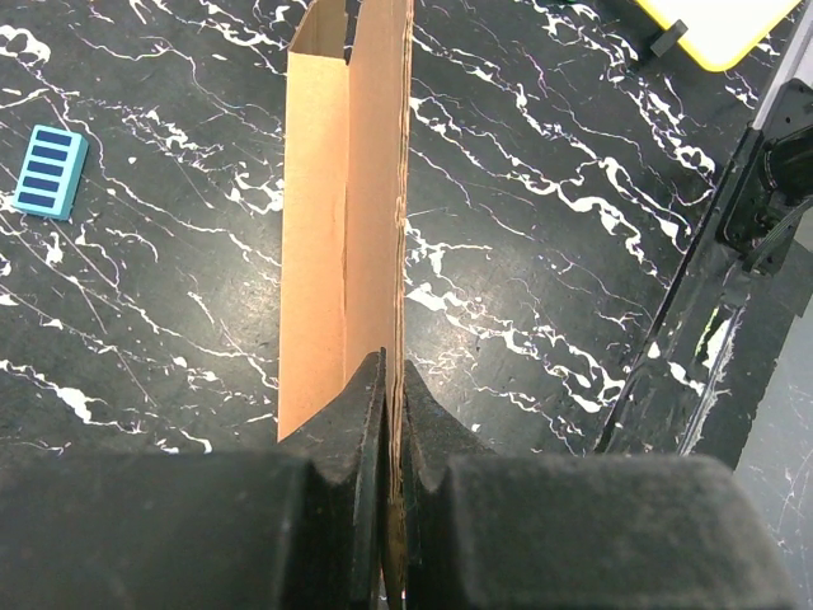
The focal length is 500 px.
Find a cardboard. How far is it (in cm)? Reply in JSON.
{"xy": [334, 219], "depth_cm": 23.6}
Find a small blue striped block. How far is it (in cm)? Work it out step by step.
Pixel: (55, 158)
Edges: (39, 216), (62, 130)
Apparent size = sqrt((62 - 39)^2 + (216 - 130)^2) = 89 px
Physical size ≈ 6.0 cm
Depth = focal length * physical size / apparent size = 500 * 6.0 / 89 = 33.7 cm
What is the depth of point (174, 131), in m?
0.358
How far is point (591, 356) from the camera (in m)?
0.409
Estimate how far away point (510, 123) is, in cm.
42.0
